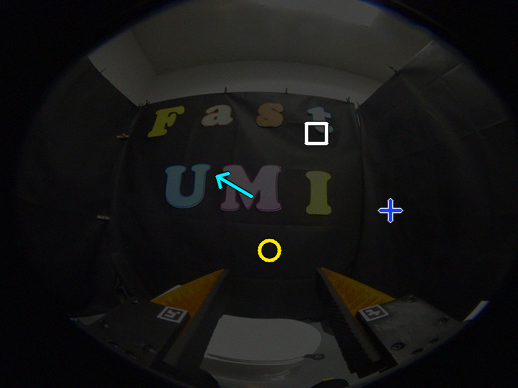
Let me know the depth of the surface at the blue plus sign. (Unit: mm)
Roughly 855 mm.

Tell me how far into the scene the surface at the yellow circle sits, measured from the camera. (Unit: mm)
Depth: 948 mm.

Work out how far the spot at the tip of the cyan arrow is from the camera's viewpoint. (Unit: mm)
The spot at the tip of the cyan arrow sits about 1058 mm away.

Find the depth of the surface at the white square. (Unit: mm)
1183 mm.

